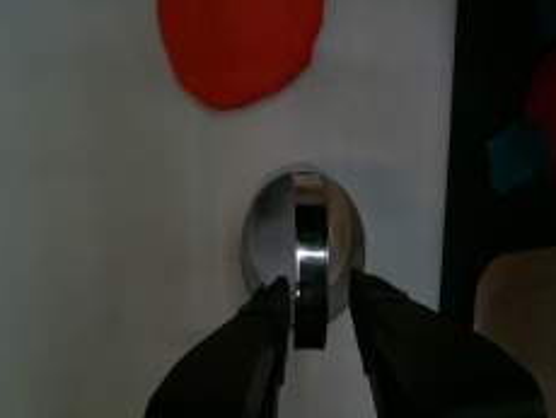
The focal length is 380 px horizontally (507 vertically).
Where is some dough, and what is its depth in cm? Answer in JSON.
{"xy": [242, 25], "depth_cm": 17.7}
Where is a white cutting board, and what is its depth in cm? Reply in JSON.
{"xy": [88, 228], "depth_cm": 19.1}
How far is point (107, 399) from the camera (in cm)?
20.3
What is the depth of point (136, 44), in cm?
18.2
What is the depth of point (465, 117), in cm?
19.6
